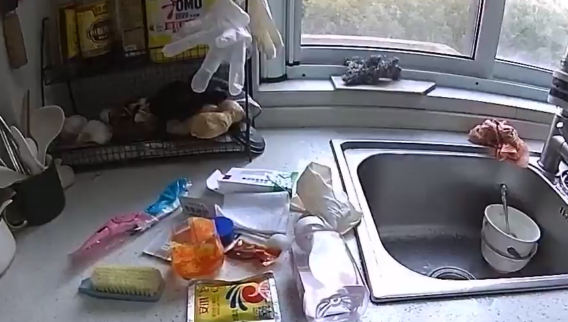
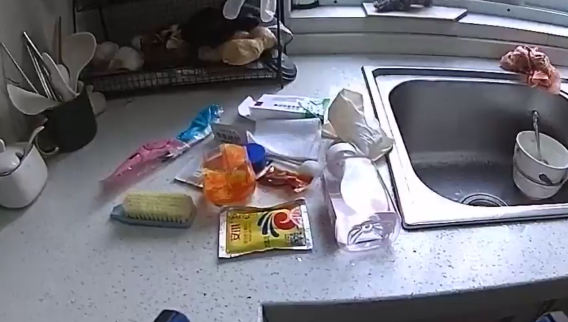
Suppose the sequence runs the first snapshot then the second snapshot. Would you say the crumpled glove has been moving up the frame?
yes
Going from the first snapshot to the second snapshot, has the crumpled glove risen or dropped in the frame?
risen
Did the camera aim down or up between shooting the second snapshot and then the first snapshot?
up
